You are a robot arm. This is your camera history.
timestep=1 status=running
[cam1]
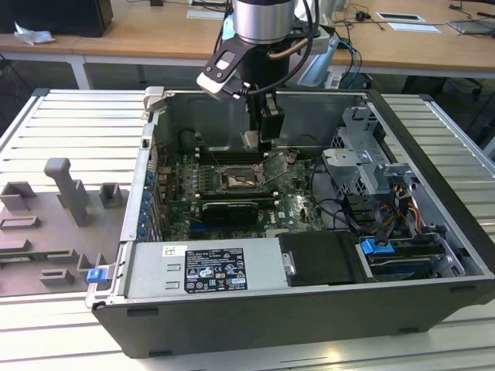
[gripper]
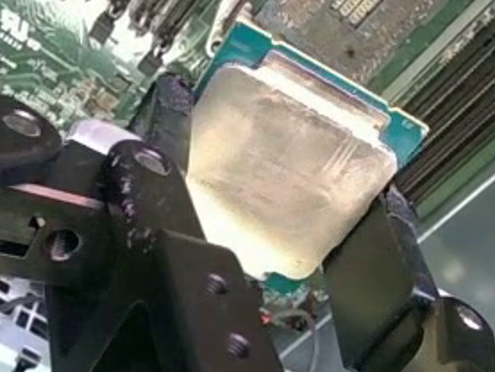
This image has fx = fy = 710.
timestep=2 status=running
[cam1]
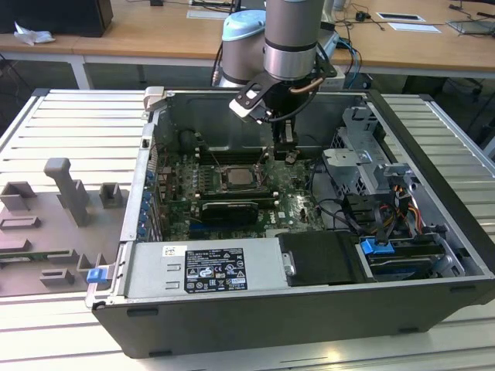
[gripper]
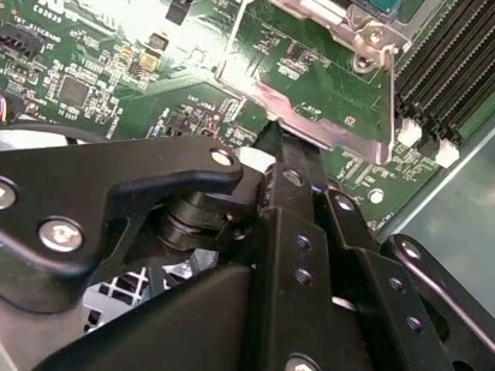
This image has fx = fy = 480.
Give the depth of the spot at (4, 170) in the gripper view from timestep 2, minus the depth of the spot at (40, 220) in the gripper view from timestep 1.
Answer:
-27 mm.
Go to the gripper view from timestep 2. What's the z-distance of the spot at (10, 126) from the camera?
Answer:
206 mm.
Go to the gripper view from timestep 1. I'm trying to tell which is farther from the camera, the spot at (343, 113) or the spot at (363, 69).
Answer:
The spot at (363, 69).
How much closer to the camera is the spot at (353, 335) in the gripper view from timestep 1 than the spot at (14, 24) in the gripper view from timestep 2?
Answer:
55 mm.
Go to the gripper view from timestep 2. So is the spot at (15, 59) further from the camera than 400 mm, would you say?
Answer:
No.
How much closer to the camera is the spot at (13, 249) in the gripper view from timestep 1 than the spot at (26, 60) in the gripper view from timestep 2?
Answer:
97 mm.
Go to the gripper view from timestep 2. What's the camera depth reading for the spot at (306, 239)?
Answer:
95 mm.
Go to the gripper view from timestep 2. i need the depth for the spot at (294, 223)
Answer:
98 mm.
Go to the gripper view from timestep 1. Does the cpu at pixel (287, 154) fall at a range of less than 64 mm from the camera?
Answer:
No.
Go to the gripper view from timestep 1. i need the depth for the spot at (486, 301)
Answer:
258 mm.
